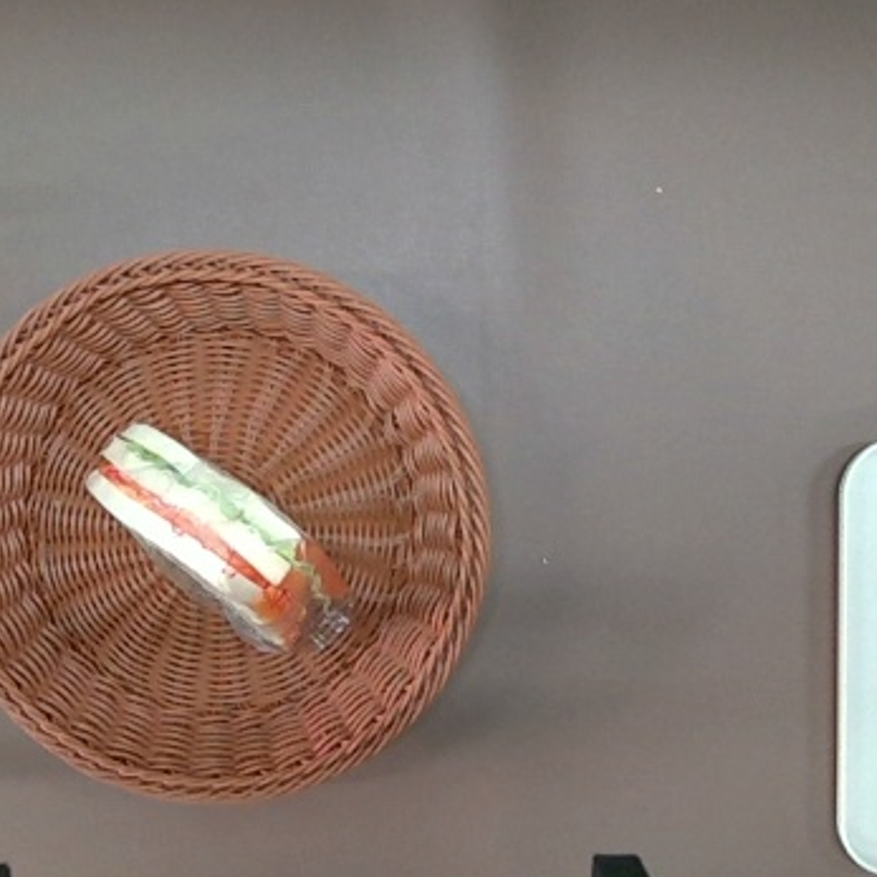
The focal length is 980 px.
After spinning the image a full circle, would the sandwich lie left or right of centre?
Left
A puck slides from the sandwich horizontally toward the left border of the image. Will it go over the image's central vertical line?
No
